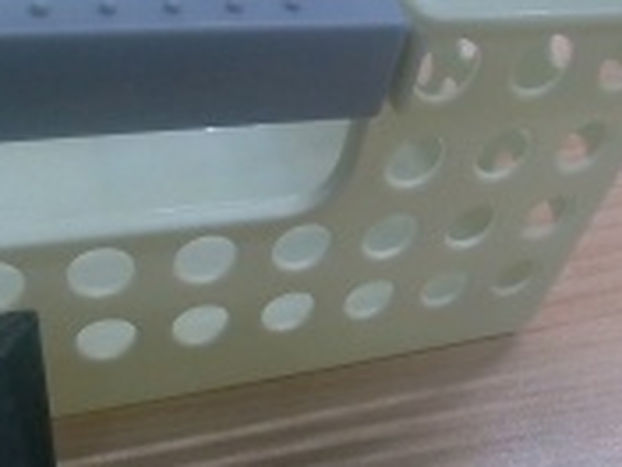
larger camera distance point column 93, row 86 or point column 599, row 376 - point column 599, row 376
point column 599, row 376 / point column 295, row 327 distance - 7.1 centimetres
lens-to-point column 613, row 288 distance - 18.4 centimetres
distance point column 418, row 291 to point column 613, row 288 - 6.6 centimetres
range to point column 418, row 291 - 14.4 centimetres
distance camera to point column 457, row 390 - 15.5 centimetres
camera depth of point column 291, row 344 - 14.3 centimetres
